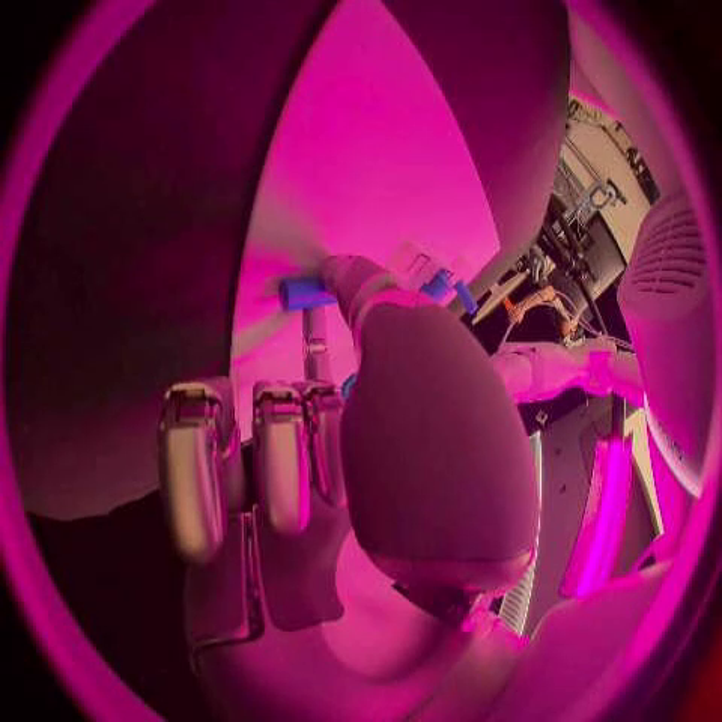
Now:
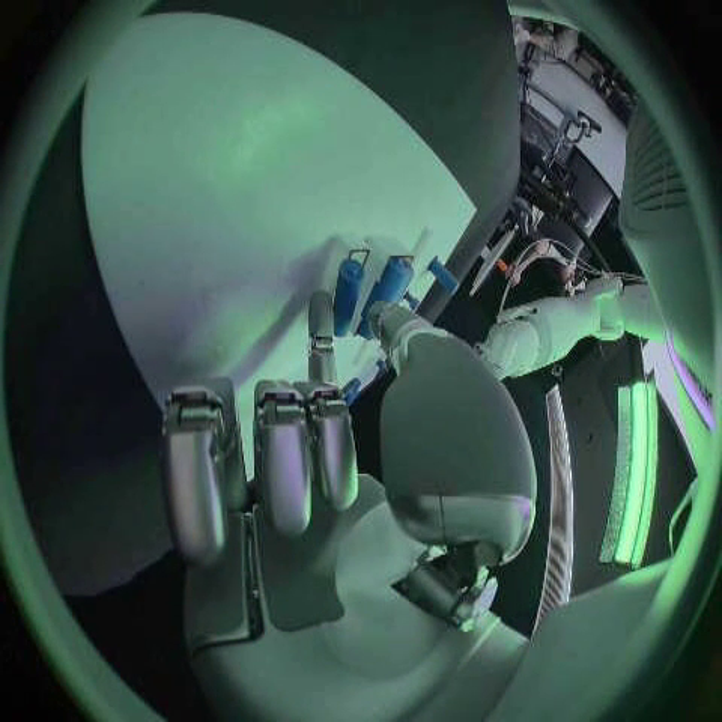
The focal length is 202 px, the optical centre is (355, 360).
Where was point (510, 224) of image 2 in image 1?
[522, 267]
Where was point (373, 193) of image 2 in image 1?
[441, 214]
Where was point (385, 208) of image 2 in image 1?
[443, 227]
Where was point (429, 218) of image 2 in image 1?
[466, 245]
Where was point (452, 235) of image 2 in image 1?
[477, 263]
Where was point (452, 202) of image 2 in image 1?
[485, 236]
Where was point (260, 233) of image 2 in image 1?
[370, 214]
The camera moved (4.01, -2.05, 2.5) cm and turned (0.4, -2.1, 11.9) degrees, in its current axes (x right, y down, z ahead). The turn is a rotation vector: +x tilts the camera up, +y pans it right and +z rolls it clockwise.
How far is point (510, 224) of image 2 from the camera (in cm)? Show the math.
Same point in image 1: (522, 267)
Lens distortion: too large to triangulate
Estimated depth ≈ 110.6 cm
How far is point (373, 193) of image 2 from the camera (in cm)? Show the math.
Same point in image 1: (441, 214)
Lens distortion: too large to triangulate
Estimated depth ≈ 10.7 cm
